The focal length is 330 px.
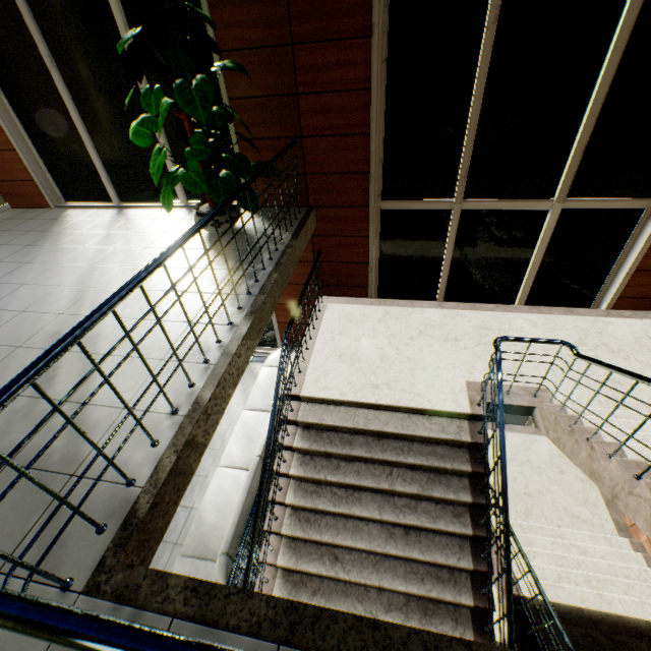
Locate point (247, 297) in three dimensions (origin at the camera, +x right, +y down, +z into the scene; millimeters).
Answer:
(-816, -293, 3412)

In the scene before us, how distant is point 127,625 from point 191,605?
103 cm

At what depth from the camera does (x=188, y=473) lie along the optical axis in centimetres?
222

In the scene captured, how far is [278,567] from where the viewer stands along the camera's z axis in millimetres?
4074

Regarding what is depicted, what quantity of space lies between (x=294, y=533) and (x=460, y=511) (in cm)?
204

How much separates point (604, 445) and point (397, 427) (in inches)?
82.0

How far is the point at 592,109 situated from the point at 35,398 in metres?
6.56

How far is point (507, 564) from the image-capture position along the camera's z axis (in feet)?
9.87

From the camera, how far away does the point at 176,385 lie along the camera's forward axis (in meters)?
2.54

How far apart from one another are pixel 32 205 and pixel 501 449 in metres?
8.77

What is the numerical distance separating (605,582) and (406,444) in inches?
158

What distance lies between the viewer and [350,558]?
155 inches

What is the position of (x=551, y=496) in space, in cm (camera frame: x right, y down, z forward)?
(455, 345, 655)

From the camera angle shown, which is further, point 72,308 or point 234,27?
point 234,27

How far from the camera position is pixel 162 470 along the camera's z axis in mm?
2012

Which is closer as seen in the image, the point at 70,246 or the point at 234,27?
the point at 234,27

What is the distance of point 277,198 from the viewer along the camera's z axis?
5.30 meters

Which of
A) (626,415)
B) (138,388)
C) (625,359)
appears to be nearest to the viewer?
(138,388)

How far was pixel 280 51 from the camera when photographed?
4.07 meters

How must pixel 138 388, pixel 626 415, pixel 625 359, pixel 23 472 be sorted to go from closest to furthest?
pixel 23 472 → pixel 138 388 → pixel 626 415 → pixel 625 359

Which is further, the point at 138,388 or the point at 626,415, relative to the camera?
the point at 626,415

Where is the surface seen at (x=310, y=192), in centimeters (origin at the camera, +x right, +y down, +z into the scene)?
(-23, -209, 514)

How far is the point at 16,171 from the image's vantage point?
5.84m
